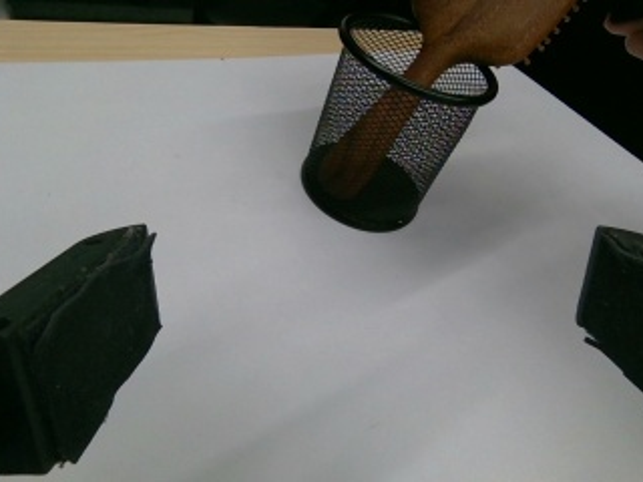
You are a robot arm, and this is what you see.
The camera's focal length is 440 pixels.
Operator: Estimate the true distance between the surface at 53,49 and the surface at 115,284. Give it in m. Round it.
Robot: 0.35
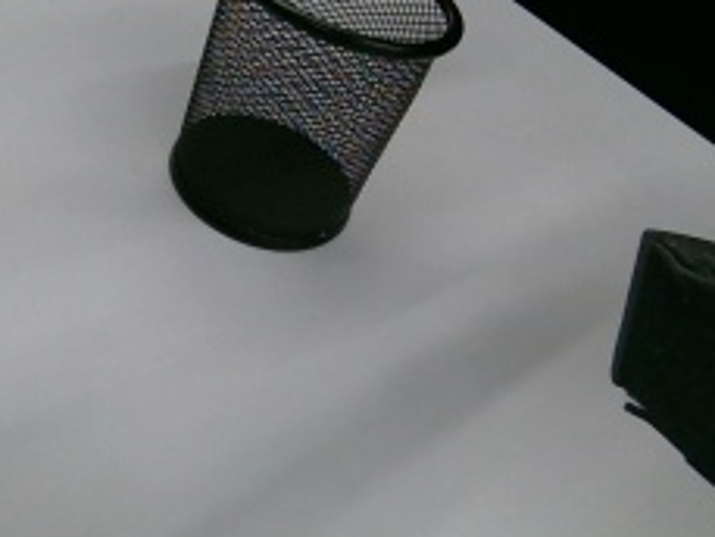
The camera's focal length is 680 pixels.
Operator: Estimate the true distance between the surface at 135,497 and the surface at 554,110. Give it in m. Round it.
Robot: 0.38
